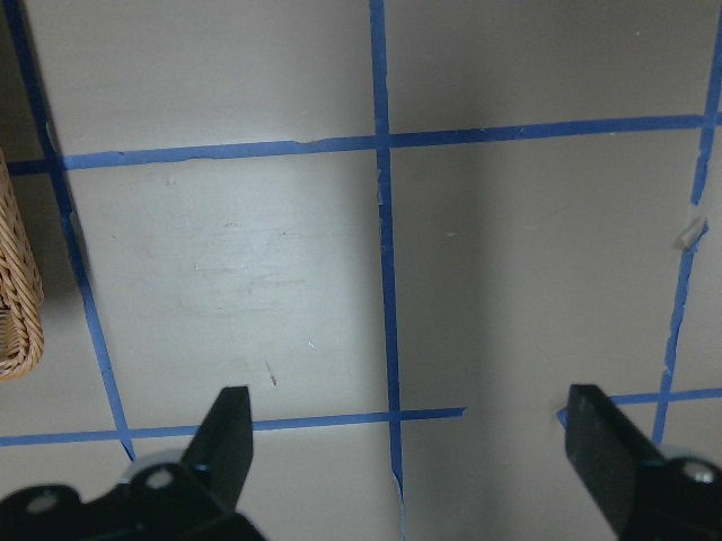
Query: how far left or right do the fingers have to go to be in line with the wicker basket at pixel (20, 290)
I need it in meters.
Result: 0.241m to the left
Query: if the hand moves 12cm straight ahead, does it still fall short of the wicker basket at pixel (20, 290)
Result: Yes
